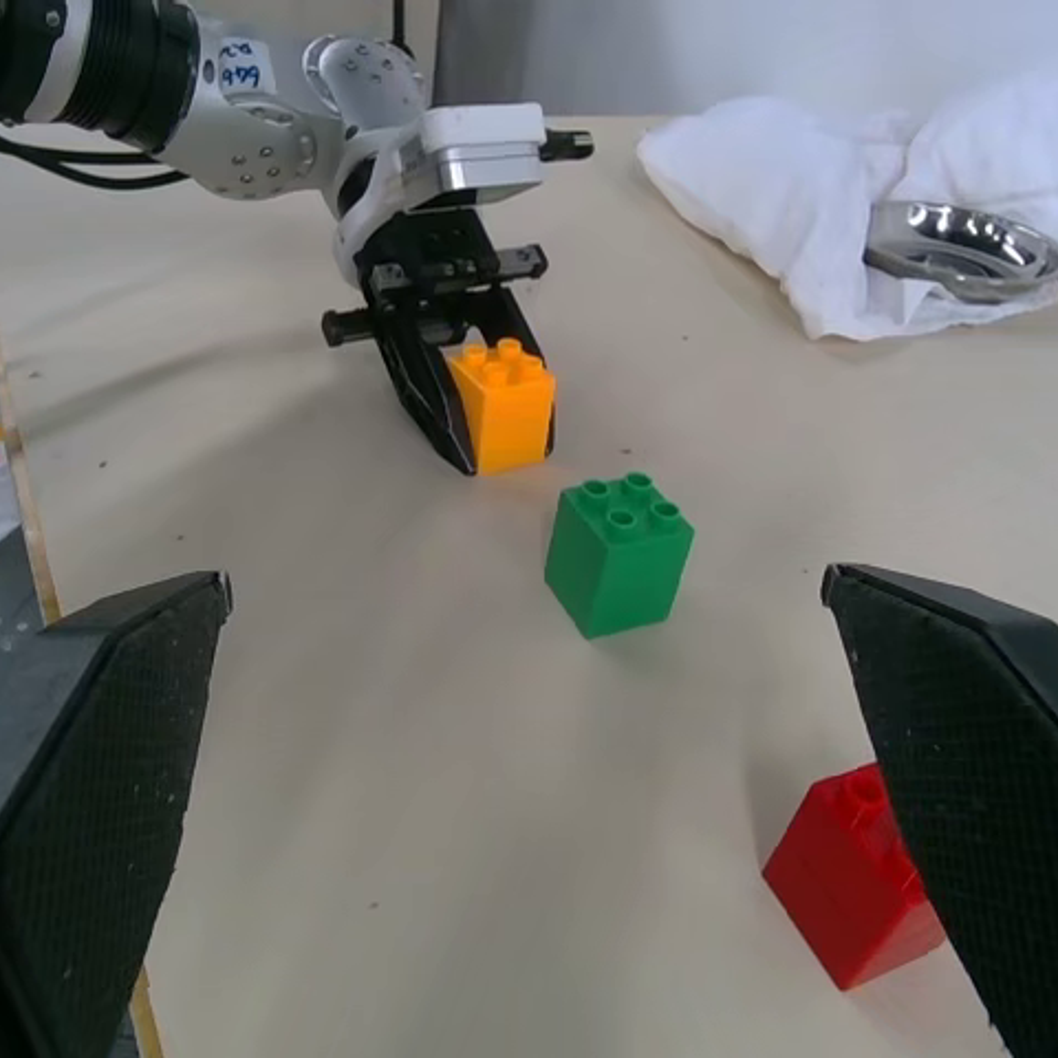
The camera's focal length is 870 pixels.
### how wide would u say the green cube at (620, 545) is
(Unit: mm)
51

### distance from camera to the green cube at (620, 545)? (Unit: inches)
10.3

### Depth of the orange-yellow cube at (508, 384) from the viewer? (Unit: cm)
33.2

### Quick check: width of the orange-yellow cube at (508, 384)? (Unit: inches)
1.4

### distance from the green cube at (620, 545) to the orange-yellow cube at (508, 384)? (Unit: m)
0.098

